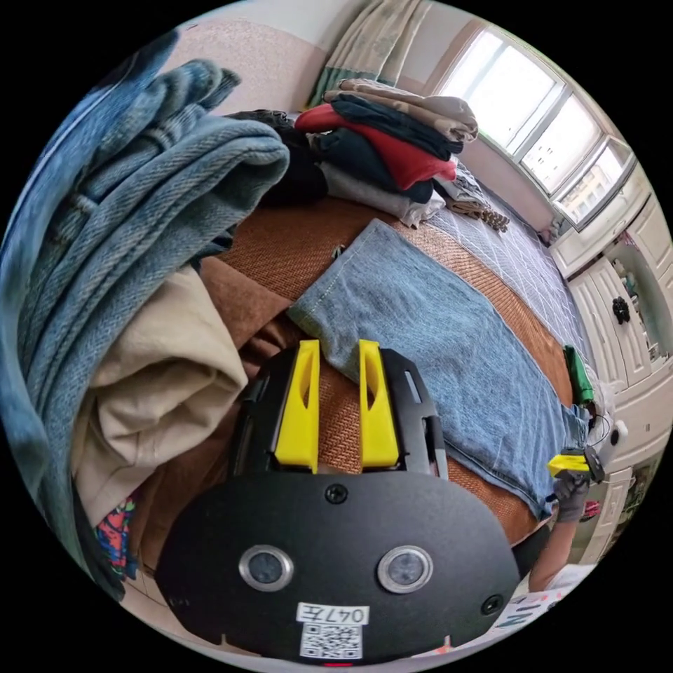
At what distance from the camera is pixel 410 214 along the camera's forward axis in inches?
23.49
